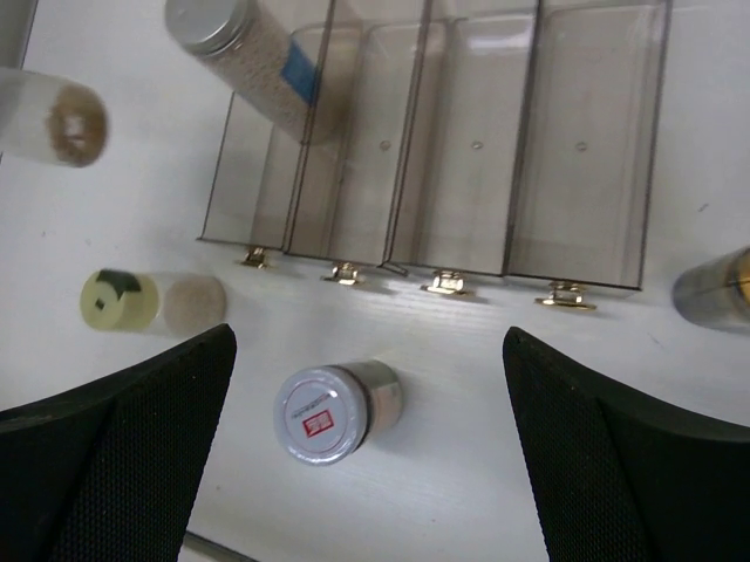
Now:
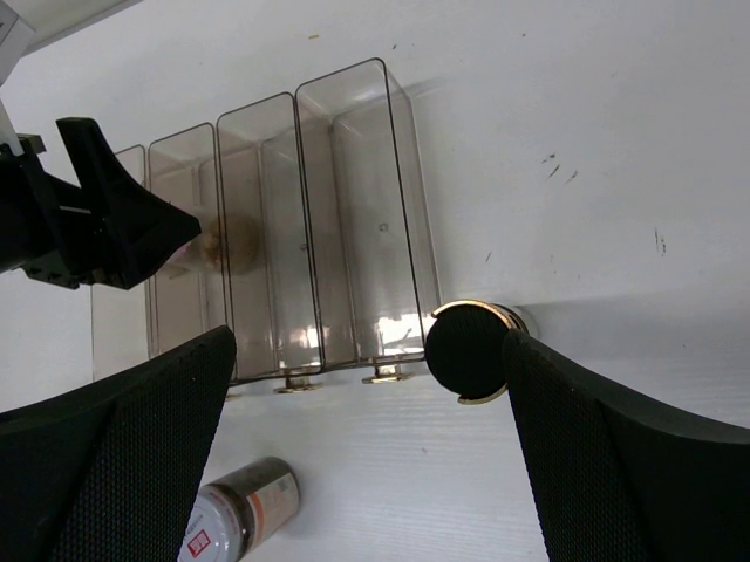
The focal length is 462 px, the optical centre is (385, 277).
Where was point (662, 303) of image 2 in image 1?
out of view
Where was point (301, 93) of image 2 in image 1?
out of view
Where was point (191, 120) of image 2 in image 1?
out of view
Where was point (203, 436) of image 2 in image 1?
on the gripper
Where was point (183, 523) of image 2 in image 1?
on the gripper
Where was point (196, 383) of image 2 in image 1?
on the gripper
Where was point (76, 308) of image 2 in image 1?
[180, 151]
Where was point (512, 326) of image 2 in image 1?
moved
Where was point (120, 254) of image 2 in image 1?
moved
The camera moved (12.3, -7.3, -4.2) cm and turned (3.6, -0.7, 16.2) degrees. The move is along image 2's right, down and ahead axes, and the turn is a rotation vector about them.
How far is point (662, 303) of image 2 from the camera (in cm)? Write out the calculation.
In image 1: out of view, so can't triangulate
Depth by eye: about 31.2 cm
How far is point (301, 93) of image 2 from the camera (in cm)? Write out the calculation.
In image 1: out of view, so can't triangulate
Depth by eye: about 36.7 cm
